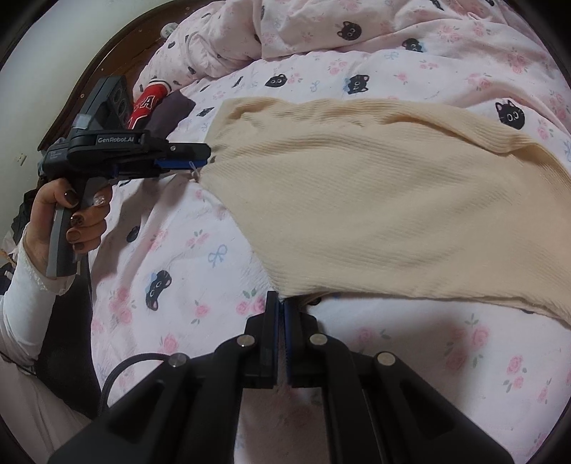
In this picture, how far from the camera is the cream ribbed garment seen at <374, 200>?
112 millimetres

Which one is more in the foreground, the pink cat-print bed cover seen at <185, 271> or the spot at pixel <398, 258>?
The spot at pixel <398, 258>

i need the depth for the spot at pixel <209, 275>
141 millimetres

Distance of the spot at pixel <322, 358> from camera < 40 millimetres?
Nope

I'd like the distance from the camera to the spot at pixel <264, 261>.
125 millimetres

